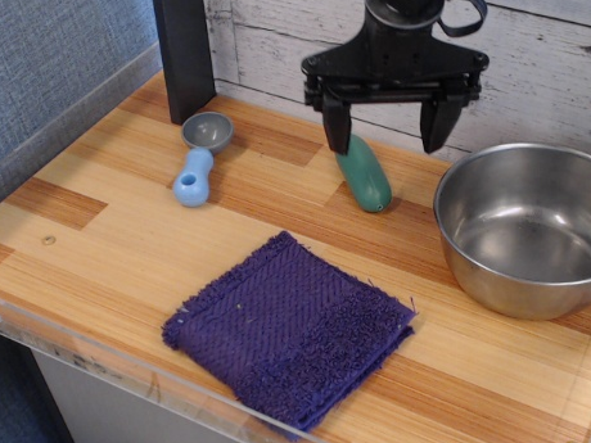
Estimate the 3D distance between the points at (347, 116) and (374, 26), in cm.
5.8
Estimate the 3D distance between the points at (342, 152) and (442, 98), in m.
0.070
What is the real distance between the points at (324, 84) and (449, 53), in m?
0.071
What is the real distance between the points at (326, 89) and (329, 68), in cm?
1.4
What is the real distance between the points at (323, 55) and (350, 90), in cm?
2.5
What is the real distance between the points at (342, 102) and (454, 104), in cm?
6.3
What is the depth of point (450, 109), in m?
0.444
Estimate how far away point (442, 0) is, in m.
0.389
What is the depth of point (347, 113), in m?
0.440
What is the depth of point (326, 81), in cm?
43.3
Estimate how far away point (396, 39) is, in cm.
39.8
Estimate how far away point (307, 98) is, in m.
0.440
